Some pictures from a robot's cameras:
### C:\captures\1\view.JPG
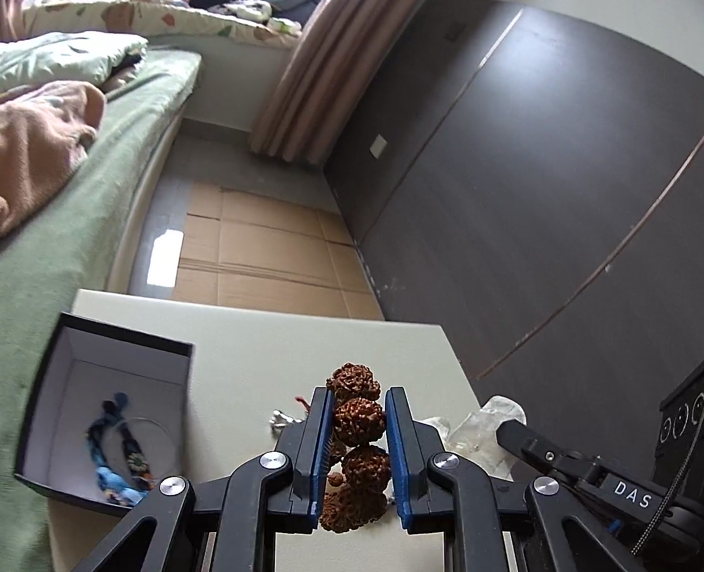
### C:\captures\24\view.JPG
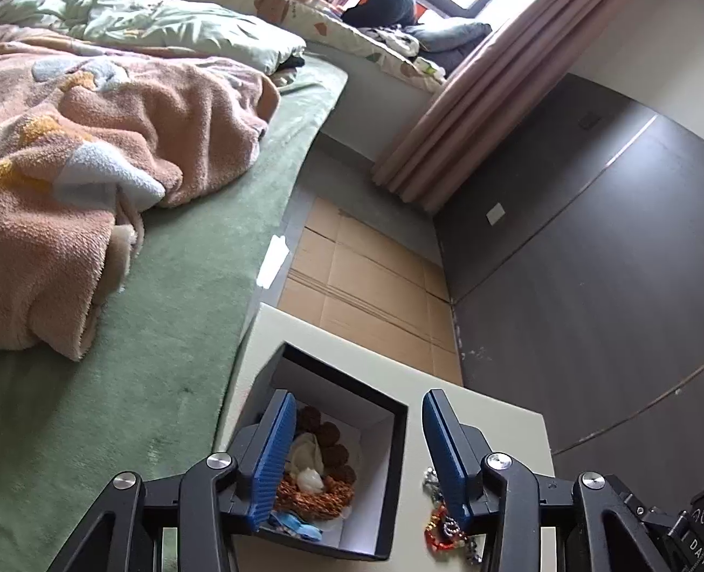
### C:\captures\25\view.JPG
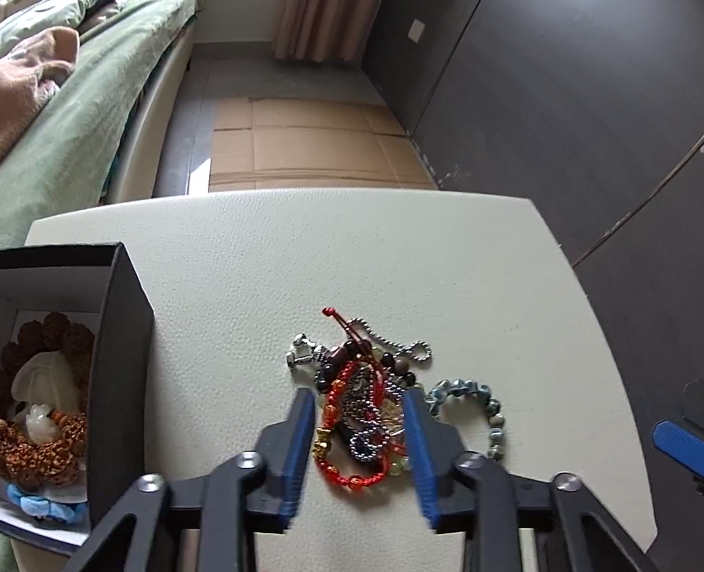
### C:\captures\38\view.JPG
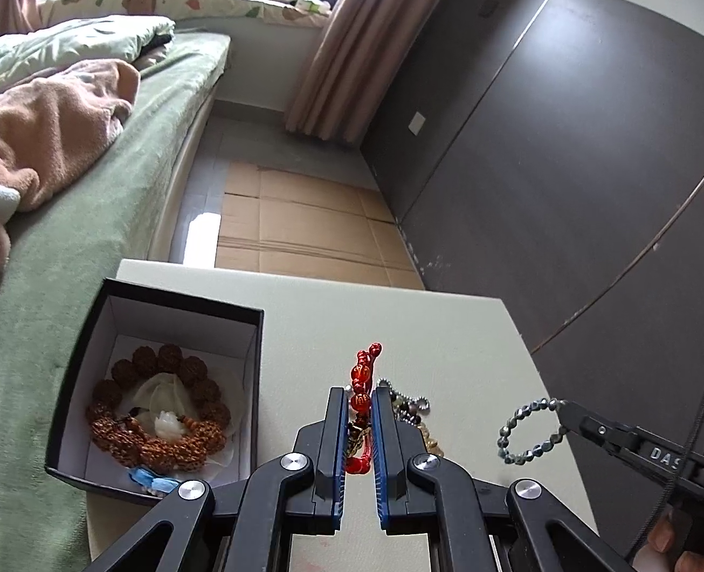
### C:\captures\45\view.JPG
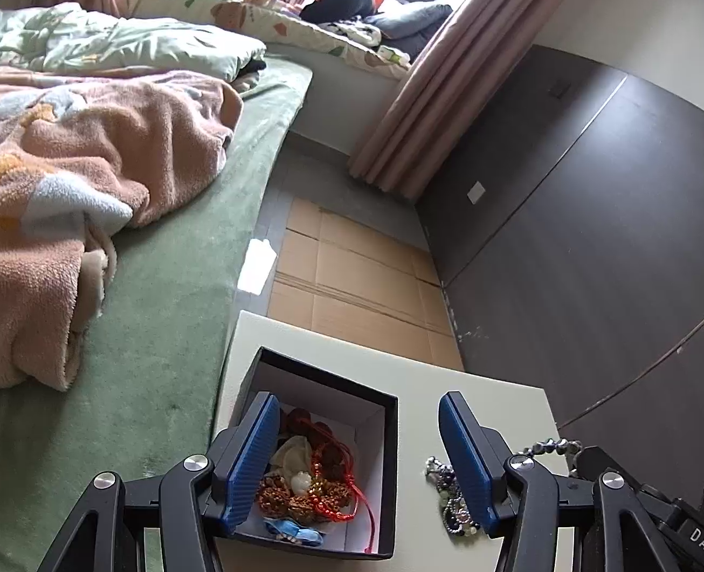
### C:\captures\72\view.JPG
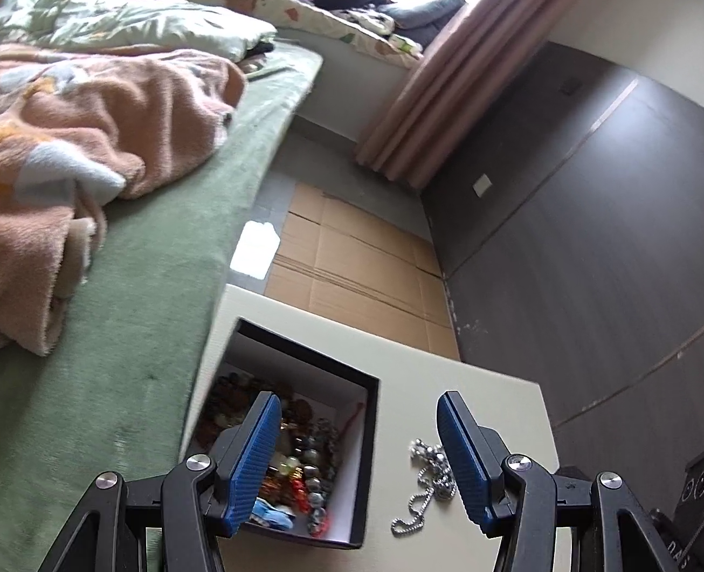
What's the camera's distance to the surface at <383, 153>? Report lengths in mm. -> 1526
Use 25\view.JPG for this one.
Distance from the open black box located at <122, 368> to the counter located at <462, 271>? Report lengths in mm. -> 209
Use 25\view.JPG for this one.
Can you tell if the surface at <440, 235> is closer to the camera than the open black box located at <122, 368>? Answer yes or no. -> no
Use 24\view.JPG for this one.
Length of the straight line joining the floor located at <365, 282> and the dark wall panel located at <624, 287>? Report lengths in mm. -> 838
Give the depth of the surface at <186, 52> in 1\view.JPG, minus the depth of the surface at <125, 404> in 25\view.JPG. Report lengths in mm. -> 916
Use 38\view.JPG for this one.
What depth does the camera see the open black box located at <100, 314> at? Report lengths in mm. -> 153
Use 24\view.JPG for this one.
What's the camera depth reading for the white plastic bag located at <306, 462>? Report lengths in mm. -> 198
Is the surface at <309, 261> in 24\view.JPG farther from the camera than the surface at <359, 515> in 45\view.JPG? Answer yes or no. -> yes
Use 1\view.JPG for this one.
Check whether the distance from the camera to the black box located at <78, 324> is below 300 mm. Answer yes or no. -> yes
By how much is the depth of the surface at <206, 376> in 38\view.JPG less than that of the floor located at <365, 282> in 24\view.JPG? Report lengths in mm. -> 964
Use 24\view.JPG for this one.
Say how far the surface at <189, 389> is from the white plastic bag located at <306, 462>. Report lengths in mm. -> 98
